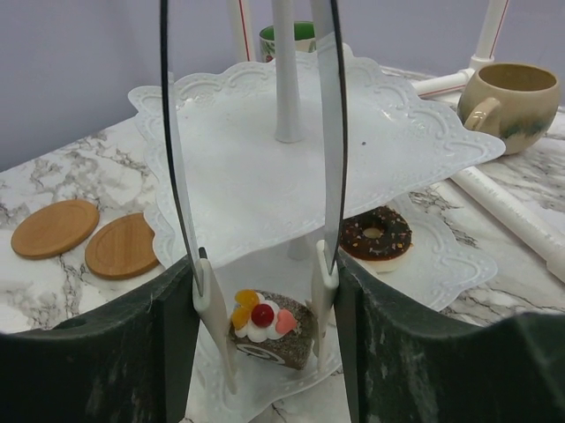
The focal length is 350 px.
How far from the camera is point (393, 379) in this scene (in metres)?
0.074

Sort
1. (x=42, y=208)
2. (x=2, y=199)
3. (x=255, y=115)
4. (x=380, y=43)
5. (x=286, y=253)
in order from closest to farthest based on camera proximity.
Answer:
(x=255, y=115), (x=286, y=253), (x=42, y=208), (x=2, y=199), (x=380, y=43)

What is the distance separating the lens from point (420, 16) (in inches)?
23.37

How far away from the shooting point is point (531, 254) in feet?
1.022

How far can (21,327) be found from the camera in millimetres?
298

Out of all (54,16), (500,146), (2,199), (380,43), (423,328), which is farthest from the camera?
(380,43)

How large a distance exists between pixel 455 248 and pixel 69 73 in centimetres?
59.6

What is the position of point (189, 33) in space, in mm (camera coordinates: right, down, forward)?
(-179, -339, 641)

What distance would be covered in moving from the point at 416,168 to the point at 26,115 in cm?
58.0

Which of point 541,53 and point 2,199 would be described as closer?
point 2,199

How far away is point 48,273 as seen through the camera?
0.341 metres

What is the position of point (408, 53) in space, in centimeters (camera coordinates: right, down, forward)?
(23.1, -30.2, 64.4)

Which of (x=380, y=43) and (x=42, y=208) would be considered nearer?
(x=42, y=208)

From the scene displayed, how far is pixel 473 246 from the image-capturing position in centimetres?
32.5

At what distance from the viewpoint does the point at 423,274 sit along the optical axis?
30.4 cm

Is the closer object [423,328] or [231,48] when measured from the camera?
[423,328]

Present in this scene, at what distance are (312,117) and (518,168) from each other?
0.297 meters

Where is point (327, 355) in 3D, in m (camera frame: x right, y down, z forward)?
(0.031, 0.103, 0.250)

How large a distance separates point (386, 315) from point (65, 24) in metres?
0.630

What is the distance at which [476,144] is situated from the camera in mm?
212

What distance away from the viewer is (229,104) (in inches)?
10.75

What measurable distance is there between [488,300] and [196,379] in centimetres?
23.9

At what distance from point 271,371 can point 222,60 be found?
0.645 m
